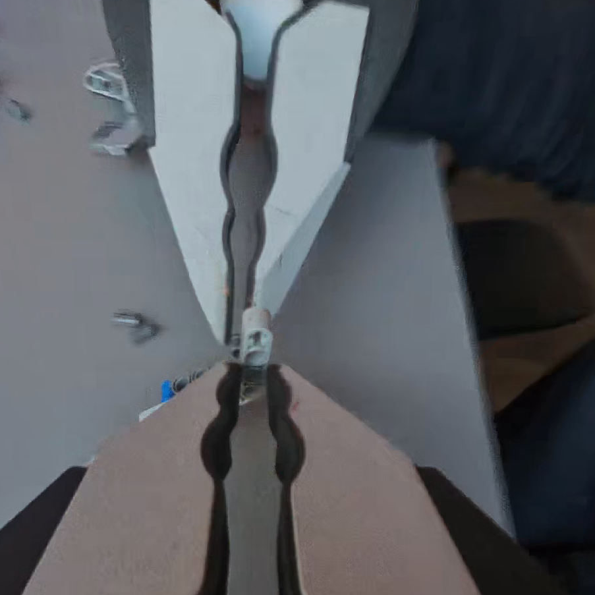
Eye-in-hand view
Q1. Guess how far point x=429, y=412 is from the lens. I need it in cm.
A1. Around 23.0 centimetres.

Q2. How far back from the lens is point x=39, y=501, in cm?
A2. 7.9 centimetres or so.

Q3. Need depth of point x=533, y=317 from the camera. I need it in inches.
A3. I'd say 16.1 inches.

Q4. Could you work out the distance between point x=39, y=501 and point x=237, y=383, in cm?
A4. Roughly 5.6 centimetres in a straight line.

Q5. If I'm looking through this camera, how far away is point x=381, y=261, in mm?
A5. Its depth is about 276 millimetres.

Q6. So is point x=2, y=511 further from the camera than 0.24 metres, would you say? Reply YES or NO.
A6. NO

